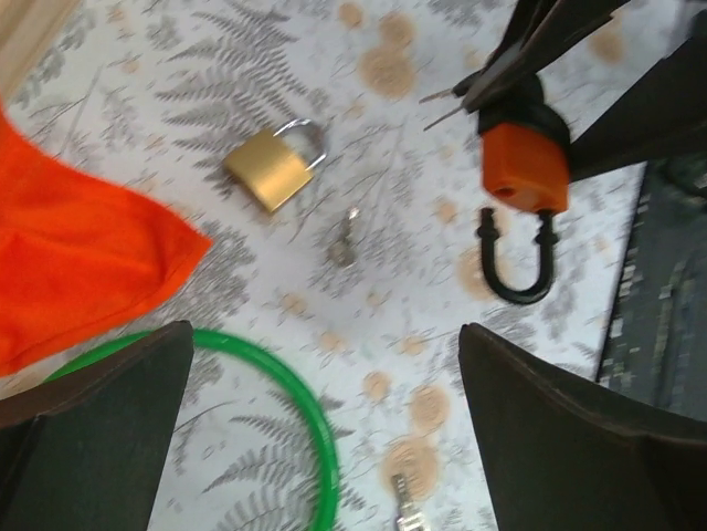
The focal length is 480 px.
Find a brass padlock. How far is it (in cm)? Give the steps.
Pixel: (263, 163)
Opposite edges: (259, 133), (304, 185)
Size in pixels = sqrt((304 - 259)**2 + (185 - 133)**2) = 69 px
True size ~ 4.6 cm
Distance from the camera = focal length * true size / size in pixels = 480 * 4.6 / 69 = 32.0 cm
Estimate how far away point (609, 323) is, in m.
0.366
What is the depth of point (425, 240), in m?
0.346
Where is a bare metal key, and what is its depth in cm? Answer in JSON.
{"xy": [410, 511], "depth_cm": 30.2}
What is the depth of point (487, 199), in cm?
36.5
